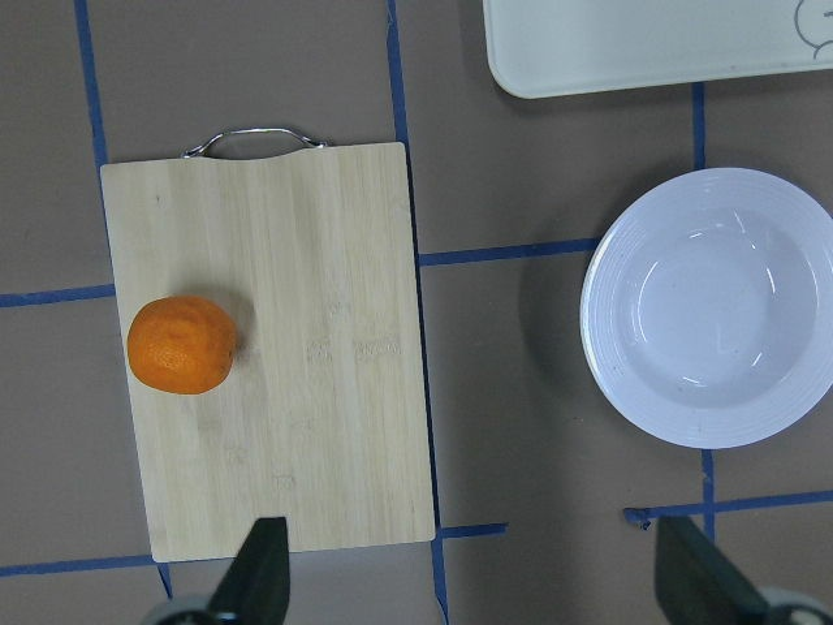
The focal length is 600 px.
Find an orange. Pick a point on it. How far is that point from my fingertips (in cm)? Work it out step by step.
Where the fingertips would meet: at (466, 531), depth: about 16.0 cm
Orange: at (184, 345), depth: about 42.3 cm
Forward = object depth - fingertip depth = 42.3 - 16.0 = 26.3 cm
Right of the fingertips: about -17.8 cm
Down from the fingertips: about -3.6 cm
Distance = sqrt(forward^2 + right^2 + down^2) = sqrt(26.3^2 + (-17.8)^2 + (-3.6)^2) = 32.0 cm
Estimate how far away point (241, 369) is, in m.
0.493
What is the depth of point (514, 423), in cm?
51.5
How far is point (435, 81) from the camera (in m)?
0.479
